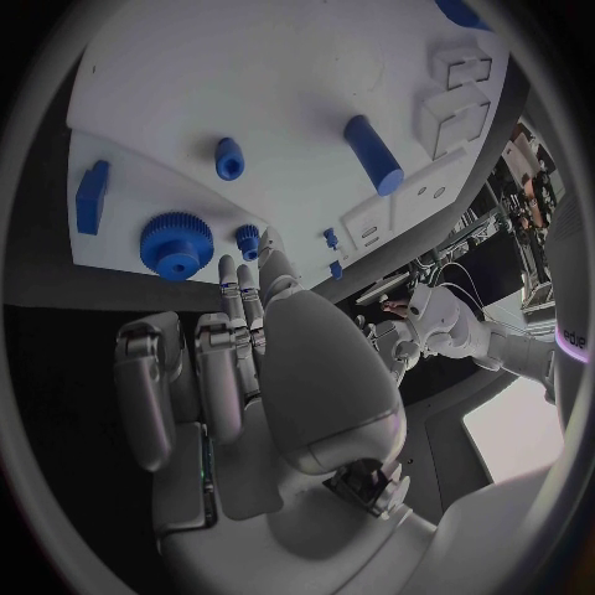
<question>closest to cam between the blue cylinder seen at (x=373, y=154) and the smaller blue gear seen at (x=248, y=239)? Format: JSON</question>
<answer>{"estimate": "blue cylinder"}</answer>
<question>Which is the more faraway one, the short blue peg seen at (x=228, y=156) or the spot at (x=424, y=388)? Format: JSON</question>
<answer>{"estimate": "spot at (x=424, y=388)"}</answer>
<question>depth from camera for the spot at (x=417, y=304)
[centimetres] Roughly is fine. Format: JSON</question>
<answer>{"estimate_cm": 29}</answer>
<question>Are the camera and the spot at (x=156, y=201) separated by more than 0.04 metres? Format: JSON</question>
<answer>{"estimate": true}</answer>
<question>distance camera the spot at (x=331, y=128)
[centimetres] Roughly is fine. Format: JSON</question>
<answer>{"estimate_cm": 7}</answer>
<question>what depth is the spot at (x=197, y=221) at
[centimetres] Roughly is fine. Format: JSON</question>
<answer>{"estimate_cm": 11}</answer>
